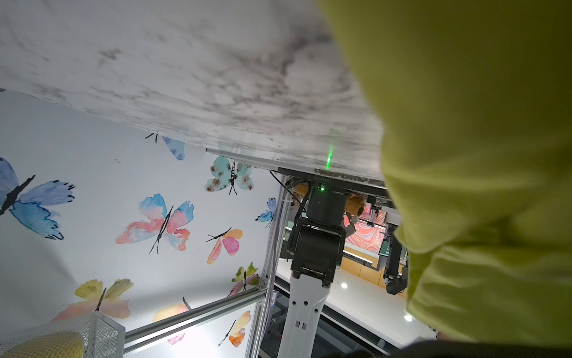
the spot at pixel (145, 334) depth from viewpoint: 0.483 meters
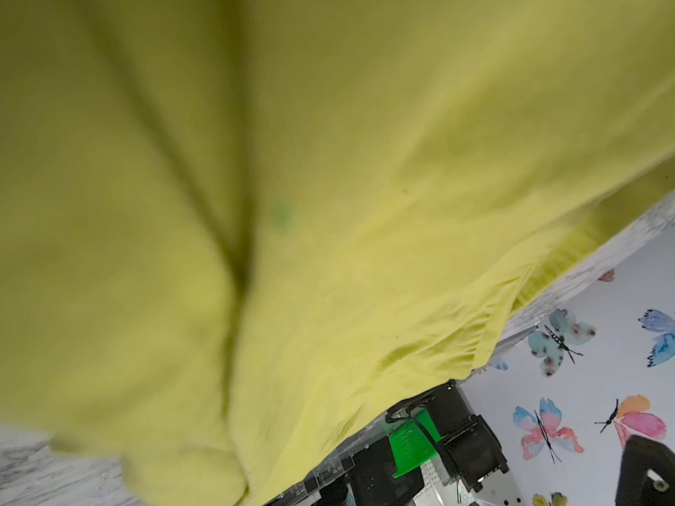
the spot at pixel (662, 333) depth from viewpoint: 0.676 meters
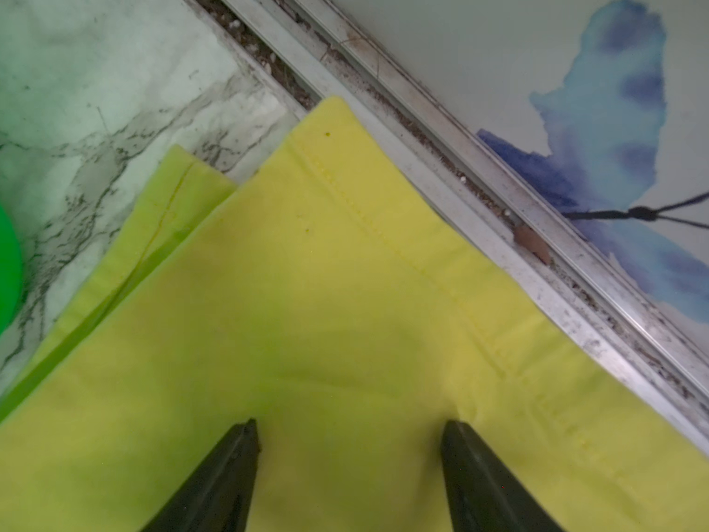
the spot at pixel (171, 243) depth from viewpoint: 0.099 meters
